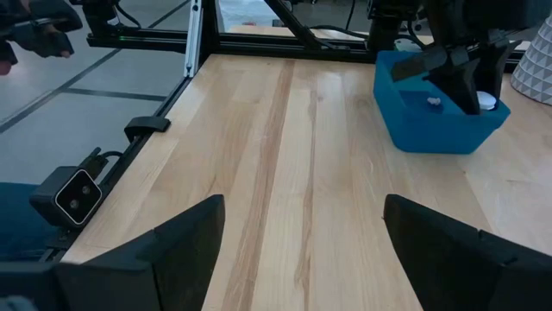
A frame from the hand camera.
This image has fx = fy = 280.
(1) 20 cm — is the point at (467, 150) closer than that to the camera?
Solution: nope
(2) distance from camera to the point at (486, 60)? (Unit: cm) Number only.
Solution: 32.6
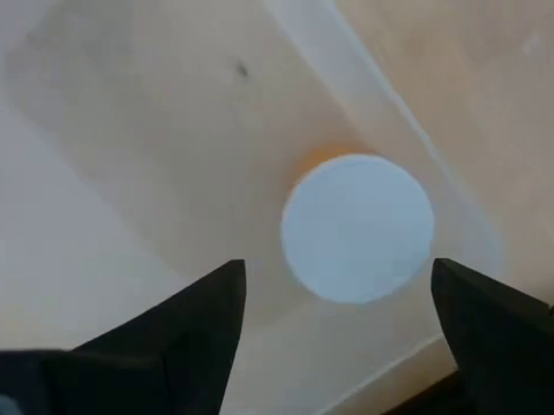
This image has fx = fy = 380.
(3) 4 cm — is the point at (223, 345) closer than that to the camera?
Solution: nope
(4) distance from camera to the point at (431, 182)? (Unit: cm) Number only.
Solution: 16.9
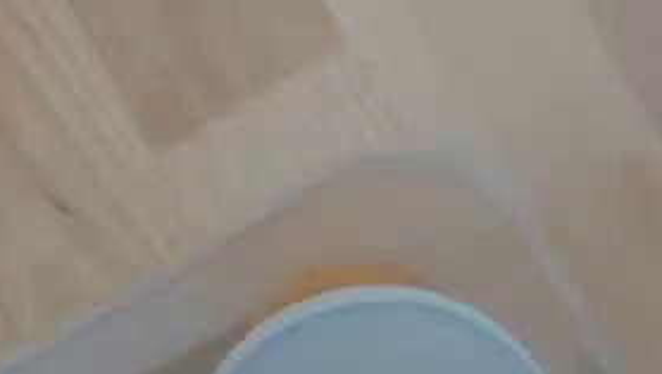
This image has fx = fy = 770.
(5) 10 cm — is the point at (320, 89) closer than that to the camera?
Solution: nope
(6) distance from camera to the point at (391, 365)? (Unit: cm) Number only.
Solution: 8.1
